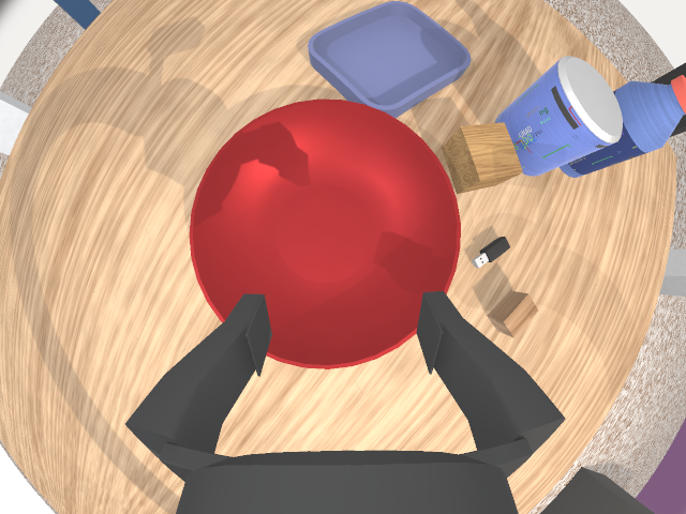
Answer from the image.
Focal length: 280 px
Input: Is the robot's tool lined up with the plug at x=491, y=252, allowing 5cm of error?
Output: no
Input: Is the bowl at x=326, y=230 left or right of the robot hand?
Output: left
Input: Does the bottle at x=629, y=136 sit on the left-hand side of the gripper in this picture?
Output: no
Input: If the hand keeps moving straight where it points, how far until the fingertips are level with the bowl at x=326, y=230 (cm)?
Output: 11.0cm
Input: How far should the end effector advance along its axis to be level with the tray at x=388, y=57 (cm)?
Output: 19.0cm
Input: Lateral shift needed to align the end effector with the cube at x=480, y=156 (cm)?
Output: right: 10.2cm
